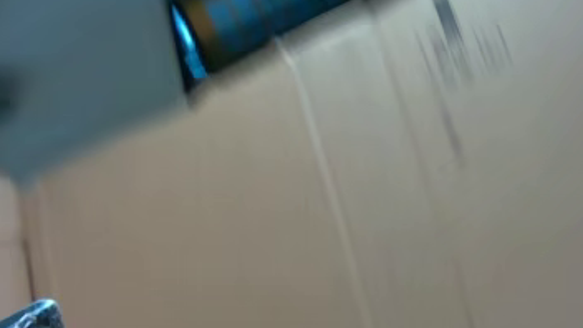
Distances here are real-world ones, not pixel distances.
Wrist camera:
spatial distance pixel (77, 115) to pixel (70, 164) = 106 cm
pixel (514, 320) camera range = 64 cm
pixel (85, 197) camera distance = 108 cm
pixel (398, 55) z-depth = 73 cm
camera range to pixel (77, 115) = 209 cm
camera-to-pixel (70, 164) distance = 111 cm
estimated depth of pixel (105, 174) = 105 cm
